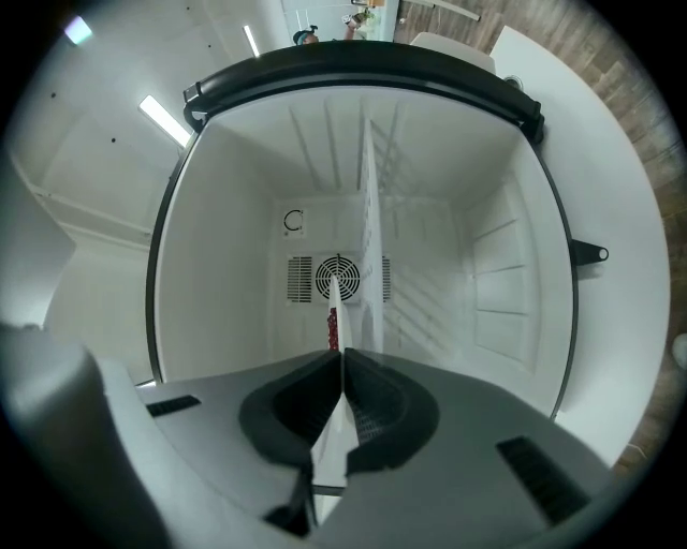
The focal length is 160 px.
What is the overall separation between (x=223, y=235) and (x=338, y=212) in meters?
0.201

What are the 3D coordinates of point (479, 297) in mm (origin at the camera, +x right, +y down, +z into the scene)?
(230, 43, 227)

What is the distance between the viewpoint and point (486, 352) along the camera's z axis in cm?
19.6

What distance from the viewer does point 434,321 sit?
0.272 m

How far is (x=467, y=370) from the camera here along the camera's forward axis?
0.749 feet

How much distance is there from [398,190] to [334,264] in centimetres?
18.6

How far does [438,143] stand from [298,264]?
294 mm

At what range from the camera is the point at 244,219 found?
0.720 feet

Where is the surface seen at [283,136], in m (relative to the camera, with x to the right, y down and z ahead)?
(-0.077, -0.174, 0.164)

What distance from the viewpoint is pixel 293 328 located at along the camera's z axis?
0.938ft

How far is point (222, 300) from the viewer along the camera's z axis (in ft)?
0.584

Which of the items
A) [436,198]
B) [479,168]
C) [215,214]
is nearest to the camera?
[215,214]

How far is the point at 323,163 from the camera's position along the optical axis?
0.716 ft

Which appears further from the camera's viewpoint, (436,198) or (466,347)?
(436,198)

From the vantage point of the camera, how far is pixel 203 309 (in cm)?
14.6

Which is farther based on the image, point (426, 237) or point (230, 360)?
point (426, 237)

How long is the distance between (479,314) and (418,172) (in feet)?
0.850
